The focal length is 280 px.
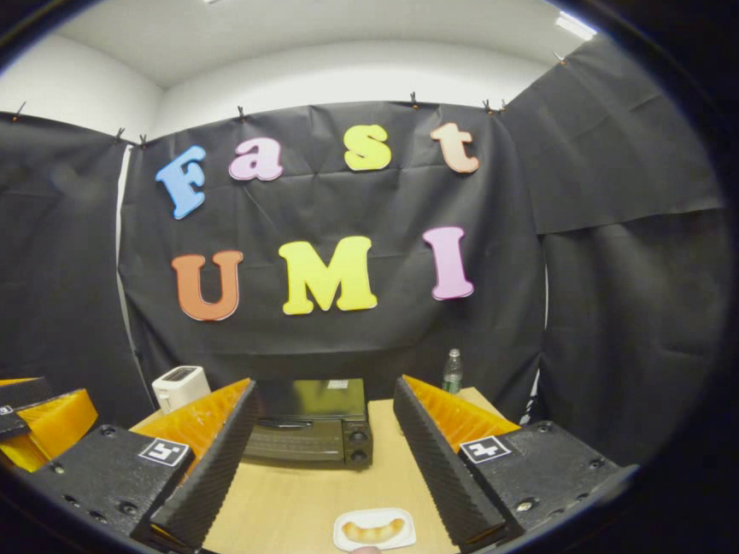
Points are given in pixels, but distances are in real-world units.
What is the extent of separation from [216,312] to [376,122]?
115.1cm

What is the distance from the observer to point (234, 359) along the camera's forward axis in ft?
3.083

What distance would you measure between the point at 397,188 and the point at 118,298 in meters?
1.253

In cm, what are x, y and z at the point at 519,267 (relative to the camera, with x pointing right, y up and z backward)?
(64.1, 4.4, -102.3)

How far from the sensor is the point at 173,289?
915mm

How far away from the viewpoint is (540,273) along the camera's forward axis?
39.68 inches

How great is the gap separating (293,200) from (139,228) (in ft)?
2.295

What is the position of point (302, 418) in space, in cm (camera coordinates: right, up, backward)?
(-12.5, -33.5, -48.2)

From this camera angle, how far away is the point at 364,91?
3.636ft

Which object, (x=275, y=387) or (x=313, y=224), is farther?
(x=313, y=224)

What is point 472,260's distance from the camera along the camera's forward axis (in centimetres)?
103.6

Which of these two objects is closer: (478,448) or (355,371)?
(478,448)

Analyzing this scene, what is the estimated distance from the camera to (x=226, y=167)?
946mm

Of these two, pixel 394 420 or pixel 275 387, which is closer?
pixel 275 387

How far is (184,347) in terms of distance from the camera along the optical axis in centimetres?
89.1

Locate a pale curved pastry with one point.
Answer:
(376,533)

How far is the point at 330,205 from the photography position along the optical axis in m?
1.030

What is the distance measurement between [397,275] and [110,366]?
3.990ft
